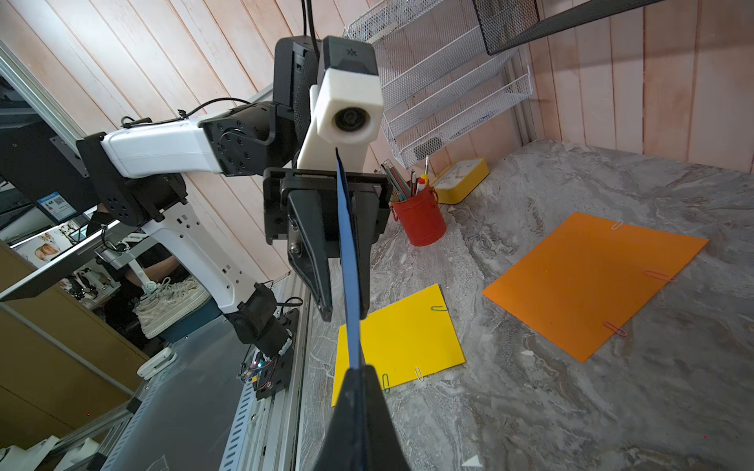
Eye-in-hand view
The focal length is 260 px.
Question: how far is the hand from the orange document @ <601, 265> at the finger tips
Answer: 417 millimetres

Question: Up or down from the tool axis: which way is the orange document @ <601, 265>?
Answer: down

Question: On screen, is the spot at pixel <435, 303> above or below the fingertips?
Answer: above

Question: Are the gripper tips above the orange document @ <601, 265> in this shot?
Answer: no

